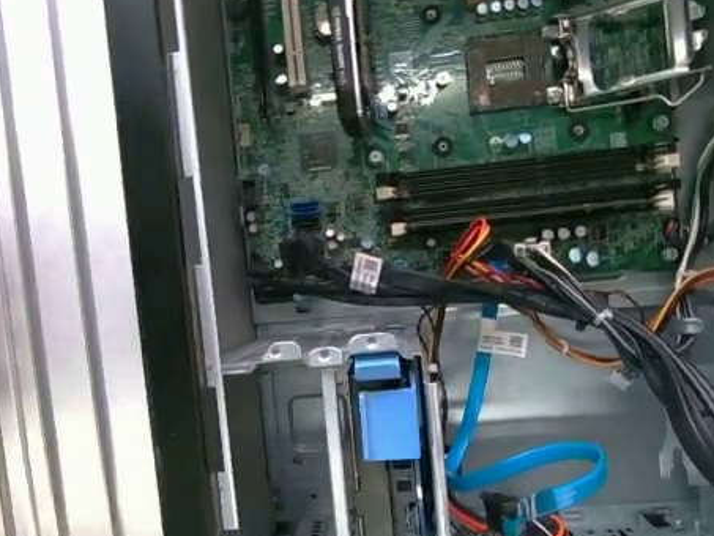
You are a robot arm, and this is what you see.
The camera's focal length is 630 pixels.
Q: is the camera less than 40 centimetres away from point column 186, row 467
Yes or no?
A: Yes.
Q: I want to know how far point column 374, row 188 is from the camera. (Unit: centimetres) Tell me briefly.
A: Point column 374, row 188 has a depth from the camera of 37.0 centimetres.
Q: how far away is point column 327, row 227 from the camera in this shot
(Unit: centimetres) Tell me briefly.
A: Point column 327, row 227 lies at roughly 37.1 centimetres from the camera.
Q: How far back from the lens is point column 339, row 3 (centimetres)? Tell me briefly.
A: The camera is separated from point column 339, row 3 by 30.2 centimetres.
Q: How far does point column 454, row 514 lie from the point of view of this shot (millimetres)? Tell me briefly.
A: Point column 454, row 514 is at a depth of 284 millimetres.
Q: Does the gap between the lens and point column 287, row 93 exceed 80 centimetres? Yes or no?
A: No.
